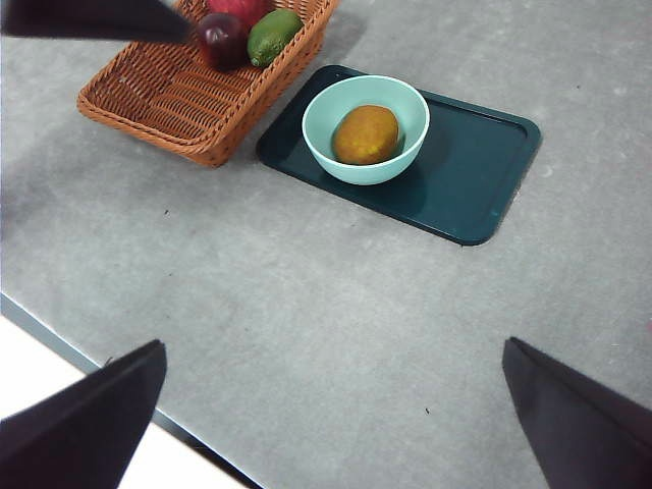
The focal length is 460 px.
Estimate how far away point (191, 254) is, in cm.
45.0
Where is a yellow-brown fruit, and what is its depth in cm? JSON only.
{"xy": [367, 132], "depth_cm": 44.1}
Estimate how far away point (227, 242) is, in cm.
45.2
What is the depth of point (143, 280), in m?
0.441
